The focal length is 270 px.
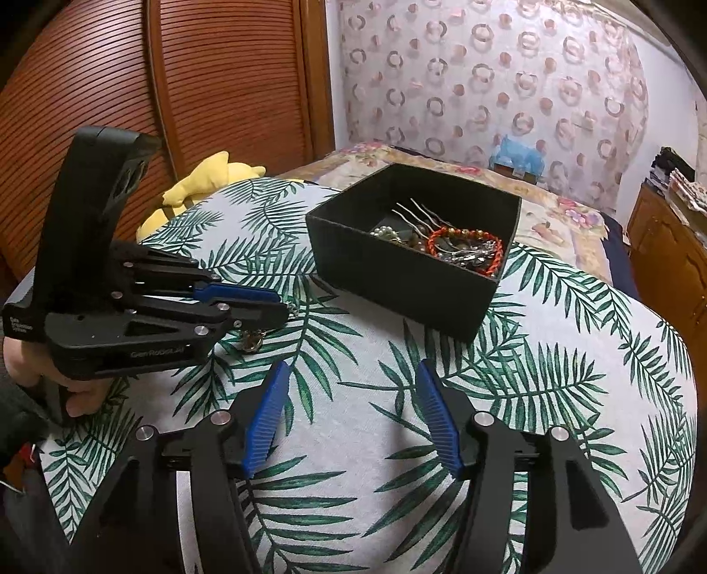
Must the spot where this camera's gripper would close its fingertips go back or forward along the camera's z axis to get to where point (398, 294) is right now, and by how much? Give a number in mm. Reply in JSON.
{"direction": "forward", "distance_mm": 43}

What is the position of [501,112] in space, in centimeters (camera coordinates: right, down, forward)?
(101.8, -126.2, 132.3)

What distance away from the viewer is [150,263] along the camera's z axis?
0.148m

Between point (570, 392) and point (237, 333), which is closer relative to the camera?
point (570, 392)

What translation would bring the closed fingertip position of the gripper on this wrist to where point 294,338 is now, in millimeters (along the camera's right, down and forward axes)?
(-39, -10, 48)

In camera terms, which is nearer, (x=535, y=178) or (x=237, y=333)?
(x=237, y=333)

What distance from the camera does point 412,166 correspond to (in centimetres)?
23.2

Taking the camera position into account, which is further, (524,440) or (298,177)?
(298,177)

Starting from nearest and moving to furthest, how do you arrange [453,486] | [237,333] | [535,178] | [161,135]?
[453,486] → [237,333] → [161,135] → [535,178]

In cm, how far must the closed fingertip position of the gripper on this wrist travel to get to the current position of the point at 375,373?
3.1

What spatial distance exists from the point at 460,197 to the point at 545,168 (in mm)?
1875

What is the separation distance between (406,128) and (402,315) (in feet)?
6.900

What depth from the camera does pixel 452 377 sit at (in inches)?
5.87

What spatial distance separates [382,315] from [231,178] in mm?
642

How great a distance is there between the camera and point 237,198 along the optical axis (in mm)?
354

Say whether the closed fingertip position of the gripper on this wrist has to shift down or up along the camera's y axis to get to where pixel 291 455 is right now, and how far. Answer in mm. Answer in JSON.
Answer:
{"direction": "down", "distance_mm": 46}

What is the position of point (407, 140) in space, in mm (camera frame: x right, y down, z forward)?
(433, -1234, 1841)

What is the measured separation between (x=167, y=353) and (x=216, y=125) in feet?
3.411

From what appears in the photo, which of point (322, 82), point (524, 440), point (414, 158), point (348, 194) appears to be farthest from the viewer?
point (322, 82)

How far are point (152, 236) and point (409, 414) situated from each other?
0.385m

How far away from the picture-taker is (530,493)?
2.08 inches

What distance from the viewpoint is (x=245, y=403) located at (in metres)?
0.083

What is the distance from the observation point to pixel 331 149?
2147 mm

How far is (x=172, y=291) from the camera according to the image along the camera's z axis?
154 mm

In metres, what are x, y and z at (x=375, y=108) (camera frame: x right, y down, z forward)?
(0.188, -1.507, 1.783)

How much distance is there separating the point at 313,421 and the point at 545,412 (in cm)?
13.8

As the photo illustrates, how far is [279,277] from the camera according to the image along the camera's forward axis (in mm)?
221
